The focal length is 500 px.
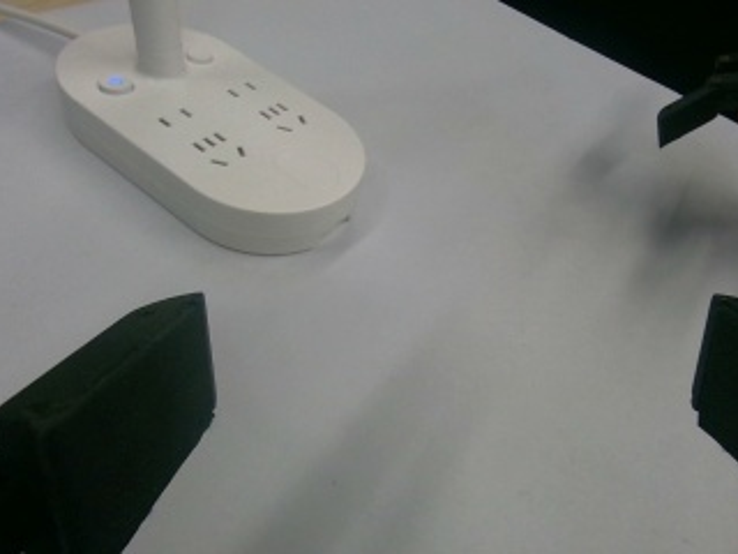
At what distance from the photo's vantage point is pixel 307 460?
0.20m

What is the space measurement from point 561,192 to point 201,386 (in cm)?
31.1

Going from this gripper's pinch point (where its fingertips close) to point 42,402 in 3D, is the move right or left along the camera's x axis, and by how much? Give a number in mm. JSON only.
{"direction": "left", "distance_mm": 55}

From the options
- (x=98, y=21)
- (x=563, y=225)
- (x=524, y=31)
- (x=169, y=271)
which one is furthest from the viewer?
(x=524, y=31)

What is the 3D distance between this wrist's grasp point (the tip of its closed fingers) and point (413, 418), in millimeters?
116

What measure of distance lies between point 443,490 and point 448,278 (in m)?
0.11

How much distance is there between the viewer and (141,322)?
79 mm

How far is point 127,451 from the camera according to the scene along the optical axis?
0.224ft

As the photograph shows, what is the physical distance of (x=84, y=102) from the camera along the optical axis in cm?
25.1

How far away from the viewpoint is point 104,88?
10.10 inches

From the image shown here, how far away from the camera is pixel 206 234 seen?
0.25 metres

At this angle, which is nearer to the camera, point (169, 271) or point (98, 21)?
point (169, 271)

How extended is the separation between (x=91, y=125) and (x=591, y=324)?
0.916 feet

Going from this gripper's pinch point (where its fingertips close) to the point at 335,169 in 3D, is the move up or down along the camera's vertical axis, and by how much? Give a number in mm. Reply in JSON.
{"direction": "up", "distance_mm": 62}

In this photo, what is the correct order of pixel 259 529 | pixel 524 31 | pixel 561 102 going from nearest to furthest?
1. pixel 259 529
2. pixel 561 102
3. pixel 524 31

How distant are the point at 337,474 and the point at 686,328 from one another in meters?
0.22

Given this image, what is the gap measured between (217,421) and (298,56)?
0.28 metres

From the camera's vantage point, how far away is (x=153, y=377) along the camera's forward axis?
0.07 metres

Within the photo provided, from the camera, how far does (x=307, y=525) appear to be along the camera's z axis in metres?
0.18

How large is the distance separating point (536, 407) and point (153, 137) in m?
0.22

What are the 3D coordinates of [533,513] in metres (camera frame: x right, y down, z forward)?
(0.067, 0.097, 0.199)

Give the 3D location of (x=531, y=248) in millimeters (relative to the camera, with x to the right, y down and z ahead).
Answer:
(99, -18, 298)

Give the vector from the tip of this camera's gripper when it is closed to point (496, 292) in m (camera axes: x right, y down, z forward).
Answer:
(0.052, 0.001, 0.158)

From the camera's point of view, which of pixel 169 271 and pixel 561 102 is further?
pixel 561 102

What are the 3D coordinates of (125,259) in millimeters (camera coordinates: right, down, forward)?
(-111, -8, 237)

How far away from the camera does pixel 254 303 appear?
23.6 cm

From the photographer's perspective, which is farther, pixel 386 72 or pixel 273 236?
pixel 386 72
